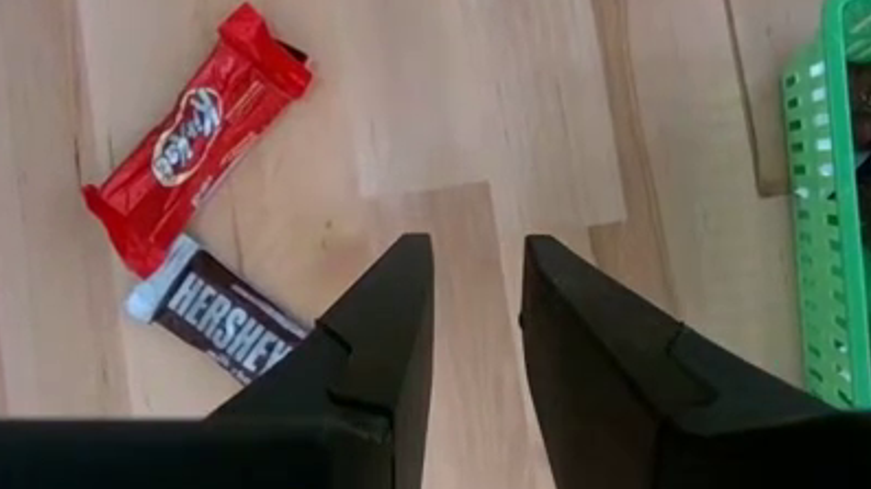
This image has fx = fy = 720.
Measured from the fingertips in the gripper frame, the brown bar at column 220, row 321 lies 3 in left, 3 in down and 4 in forward.
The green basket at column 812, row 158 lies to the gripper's right.
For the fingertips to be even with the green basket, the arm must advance 4 in.
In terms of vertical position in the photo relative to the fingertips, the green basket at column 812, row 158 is further up.
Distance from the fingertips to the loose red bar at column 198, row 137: 6 in.
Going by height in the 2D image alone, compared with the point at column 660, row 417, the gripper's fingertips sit higher.
